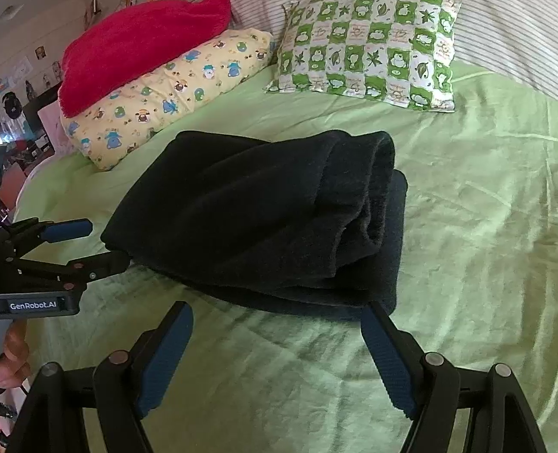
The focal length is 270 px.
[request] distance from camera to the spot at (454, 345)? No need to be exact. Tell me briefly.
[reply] Its depth is about 133 millimetres.
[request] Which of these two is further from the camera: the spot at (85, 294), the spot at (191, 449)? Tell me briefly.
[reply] The spot at (85, 294).
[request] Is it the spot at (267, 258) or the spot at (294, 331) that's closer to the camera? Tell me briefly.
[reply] The spot at (267, 258), it seems.
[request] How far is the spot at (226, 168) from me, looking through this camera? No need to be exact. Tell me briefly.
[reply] 204 millimetres, roughly.
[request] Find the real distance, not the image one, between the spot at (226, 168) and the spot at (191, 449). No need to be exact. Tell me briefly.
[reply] Roughly 205 millimetres.
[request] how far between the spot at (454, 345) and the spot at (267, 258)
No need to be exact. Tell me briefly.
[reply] About 136 millimetres.
